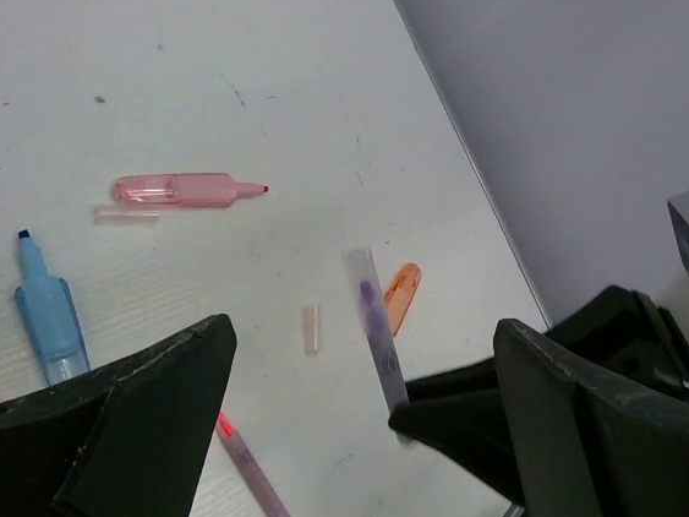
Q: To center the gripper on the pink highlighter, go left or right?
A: left
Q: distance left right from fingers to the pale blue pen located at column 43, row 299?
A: 19.2 cm left
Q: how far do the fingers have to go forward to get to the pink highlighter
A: 19.1 cm
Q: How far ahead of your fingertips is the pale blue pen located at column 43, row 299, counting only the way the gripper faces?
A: 8.2 cm
